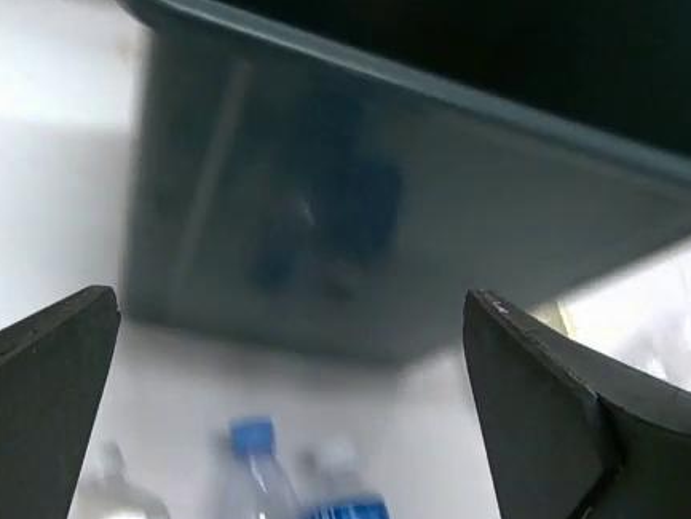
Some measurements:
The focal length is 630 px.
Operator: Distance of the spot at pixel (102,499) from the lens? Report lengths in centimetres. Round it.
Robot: 39
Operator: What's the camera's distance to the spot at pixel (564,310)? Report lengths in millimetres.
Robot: 672
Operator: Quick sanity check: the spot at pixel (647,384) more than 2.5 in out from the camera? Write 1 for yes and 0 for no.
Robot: 1
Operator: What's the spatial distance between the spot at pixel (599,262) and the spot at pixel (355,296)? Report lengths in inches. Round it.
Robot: 6
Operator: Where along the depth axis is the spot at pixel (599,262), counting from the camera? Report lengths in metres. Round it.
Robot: 0.34
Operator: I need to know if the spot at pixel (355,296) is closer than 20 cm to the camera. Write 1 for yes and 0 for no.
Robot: 0
